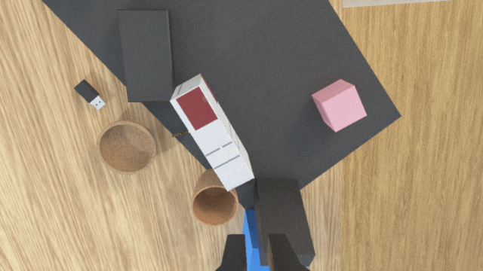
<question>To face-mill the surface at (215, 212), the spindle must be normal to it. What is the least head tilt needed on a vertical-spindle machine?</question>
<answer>Around 85°</answer>
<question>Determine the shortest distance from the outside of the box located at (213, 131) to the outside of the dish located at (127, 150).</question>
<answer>Around 5.0 cm</answer>
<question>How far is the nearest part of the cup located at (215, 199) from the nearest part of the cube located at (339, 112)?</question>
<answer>Around 13.3 cm</answer>
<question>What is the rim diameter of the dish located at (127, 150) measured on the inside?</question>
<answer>Around 5.9 cm</answer>
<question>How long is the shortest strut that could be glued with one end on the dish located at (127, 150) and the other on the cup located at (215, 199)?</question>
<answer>Around 5.6 cm</answer>
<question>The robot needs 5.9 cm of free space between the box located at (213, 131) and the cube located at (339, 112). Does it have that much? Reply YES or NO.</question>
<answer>YES</answer>
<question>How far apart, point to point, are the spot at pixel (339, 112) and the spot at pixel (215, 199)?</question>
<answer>Around 18.7 cm</answer>
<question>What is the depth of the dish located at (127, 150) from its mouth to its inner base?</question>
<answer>Around 1.7 cm</answer>
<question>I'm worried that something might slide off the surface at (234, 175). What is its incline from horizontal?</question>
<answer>Around 0°</answer>
